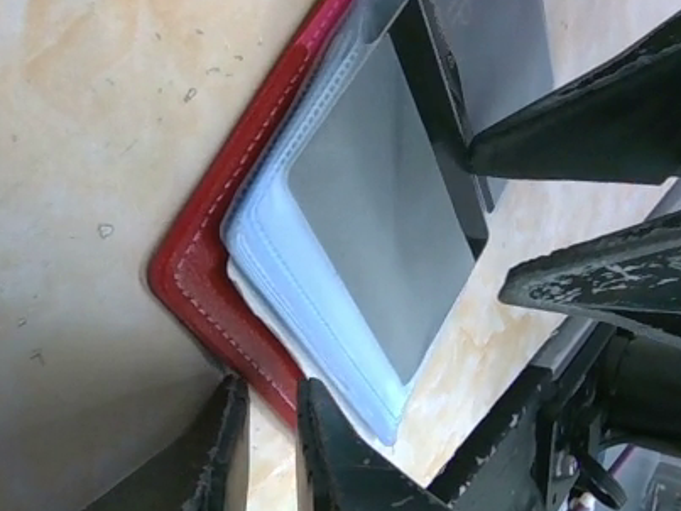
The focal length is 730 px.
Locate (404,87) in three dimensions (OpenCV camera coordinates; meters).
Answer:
(0.014, -0.037, 0.168)

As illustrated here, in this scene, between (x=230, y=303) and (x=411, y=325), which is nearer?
(x=230, y=303)

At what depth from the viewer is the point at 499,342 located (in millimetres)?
292

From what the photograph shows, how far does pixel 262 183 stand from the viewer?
132 millimetres

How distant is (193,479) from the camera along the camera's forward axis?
8.8 cm

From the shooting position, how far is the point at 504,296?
0.178 meters

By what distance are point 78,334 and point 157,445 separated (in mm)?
31

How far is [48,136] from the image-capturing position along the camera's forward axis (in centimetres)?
10.3

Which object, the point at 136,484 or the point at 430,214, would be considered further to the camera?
the point at 430,214

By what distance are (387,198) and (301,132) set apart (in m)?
0.038

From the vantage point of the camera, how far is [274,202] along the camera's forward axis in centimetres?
13.6

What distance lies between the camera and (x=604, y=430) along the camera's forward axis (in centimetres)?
40.9

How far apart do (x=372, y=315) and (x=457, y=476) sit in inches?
5.39

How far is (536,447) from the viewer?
35.9 cm

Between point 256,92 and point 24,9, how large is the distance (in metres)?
0.052

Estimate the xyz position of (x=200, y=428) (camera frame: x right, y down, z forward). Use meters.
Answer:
(-0.022, 0.027, 0.111)

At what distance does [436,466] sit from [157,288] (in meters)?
0.166

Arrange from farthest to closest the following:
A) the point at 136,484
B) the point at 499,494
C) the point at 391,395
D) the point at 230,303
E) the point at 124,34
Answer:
1. the point at 499,494
2. the point at 391,395
3. the point at 230,303
4. the point at 124,34
5. the point at 136,484

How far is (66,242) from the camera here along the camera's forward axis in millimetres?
109

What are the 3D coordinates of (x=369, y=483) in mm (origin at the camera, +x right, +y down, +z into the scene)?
(3, 28, 90)

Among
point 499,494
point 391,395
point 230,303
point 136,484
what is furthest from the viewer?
point 499,494

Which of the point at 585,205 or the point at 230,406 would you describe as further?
the point at 585,205
